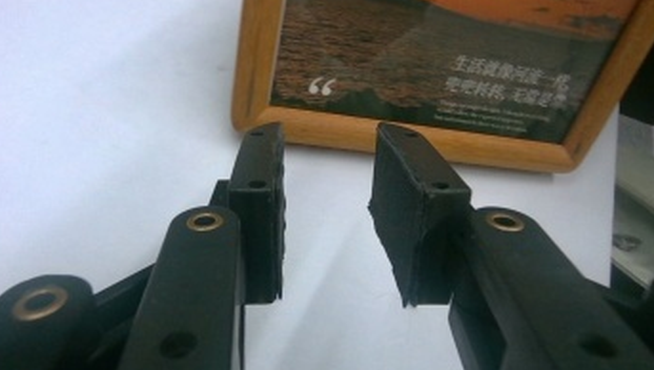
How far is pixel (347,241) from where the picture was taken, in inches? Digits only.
6.6
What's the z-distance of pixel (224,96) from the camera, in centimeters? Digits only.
19.4
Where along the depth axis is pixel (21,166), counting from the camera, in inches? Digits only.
5.8
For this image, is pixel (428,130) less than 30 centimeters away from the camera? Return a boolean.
True
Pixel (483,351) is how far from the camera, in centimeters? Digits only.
7.1
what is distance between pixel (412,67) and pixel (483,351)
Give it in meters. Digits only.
0.129
